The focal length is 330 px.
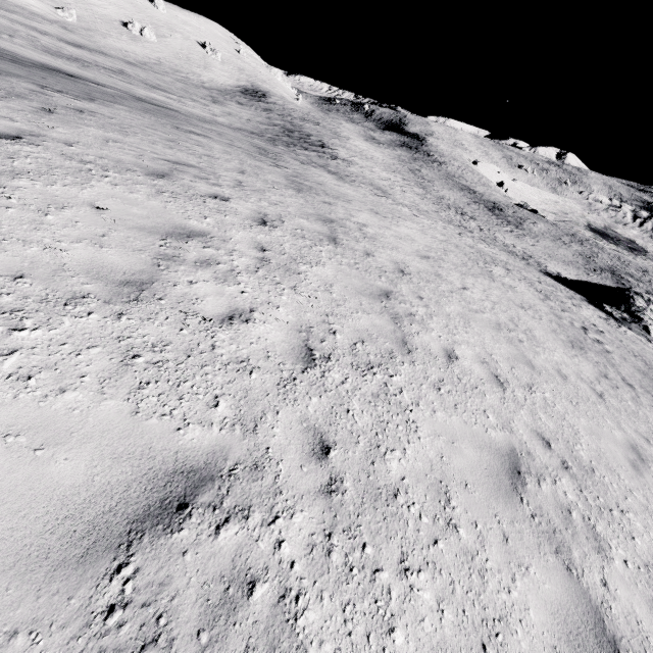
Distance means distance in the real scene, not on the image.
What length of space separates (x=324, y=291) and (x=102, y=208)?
3647 millimetres

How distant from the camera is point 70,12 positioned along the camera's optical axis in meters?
74.9

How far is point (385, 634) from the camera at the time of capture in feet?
7.49

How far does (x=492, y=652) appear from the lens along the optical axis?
2498 mm

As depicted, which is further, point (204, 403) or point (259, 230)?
point (259, 230)

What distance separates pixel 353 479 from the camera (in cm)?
315

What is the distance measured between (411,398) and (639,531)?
11.8ft

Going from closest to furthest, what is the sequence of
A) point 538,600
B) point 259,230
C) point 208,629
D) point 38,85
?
point 208,629 → point 538,600 → point 259,230 → point 38,85

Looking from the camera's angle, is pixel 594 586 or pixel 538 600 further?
pixel 594 586

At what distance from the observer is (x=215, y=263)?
16.4ft

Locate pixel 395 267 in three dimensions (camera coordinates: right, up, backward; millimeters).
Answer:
(1971, 1679, -9344)

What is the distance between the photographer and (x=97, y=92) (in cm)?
1302

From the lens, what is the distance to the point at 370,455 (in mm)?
3479

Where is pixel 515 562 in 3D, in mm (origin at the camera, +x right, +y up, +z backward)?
(1872, -2336, -3229)

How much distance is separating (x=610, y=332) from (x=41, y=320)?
23018 mm

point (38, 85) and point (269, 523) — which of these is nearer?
point (269, 523)

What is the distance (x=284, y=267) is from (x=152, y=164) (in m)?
3.95

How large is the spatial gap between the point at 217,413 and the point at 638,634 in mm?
4620

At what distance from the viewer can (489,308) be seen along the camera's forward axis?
1041 centimetres

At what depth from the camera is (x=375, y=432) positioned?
3789 millimetres

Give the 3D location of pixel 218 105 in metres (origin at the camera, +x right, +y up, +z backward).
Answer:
(-17.79, 36.51, -53.97)

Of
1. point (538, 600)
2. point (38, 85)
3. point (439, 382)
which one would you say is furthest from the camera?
point (38, 85)

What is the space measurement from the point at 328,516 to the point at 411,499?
0.99m
